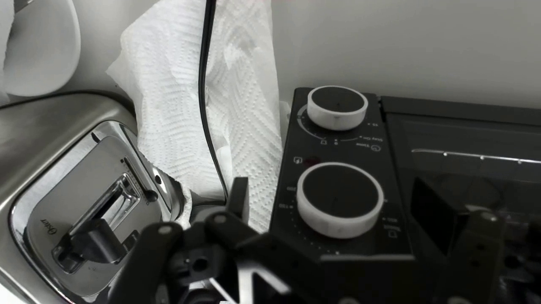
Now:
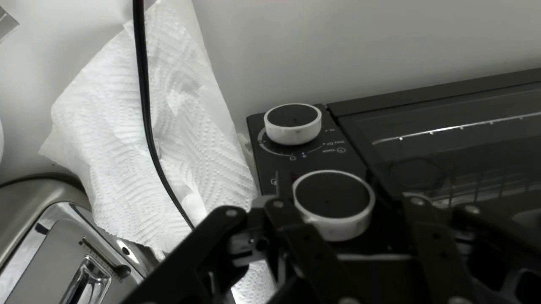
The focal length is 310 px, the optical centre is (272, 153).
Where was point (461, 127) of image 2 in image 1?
[519, 161]
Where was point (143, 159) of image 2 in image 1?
[191, 102]
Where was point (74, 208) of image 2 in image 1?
[122, 129]
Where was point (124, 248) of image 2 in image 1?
[157, 176]
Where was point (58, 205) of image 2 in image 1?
[110, 123]
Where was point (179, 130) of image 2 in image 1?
[228, 84]
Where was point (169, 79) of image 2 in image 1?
[230, 32]
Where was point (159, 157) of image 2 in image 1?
[206, 104]
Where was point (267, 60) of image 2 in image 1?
[333, 34]
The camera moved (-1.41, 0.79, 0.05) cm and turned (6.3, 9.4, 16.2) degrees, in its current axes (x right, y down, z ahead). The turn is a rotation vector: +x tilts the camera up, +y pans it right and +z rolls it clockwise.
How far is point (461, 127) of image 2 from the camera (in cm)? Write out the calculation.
In image 1: (519, 161)
Lens distortion: small
Without the rotation = (519, 161) rotated by (-6.3, -9.4, -16.2) degrees = (443, 137)
Disparity in x = 443 − 461 = -18 px
Pixels from centre = 443 − 272 = 171 px
Depth = (focal length × move right − pixels from centre × move ahead) / disparity = (310 × (-1.41) − 171 × 0.05) / (-18) = (-437.1 − 8.55) / (-18) = -445.65 / (-18) = 24.8 cm
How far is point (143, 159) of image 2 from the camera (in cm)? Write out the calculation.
In image 1: (191, 102)
Lens distortion: small
Without the rotation = (191, 102) rotated by (-6.3, -9.4, -16.2) degrees = (128, 167)
Disparity in x = 128 − 143 = -15 px
Pixels from centre = 128 − 272 = -144 px
Depth = (focal length × move right − pixels from centre × move ahead) / disparity = (310 × (-1.41) − (-144) × 0.05) / (-15) = (-437.1 − (-7.2)) / (-15) = -429.9 / (-15) = 28.7 cm
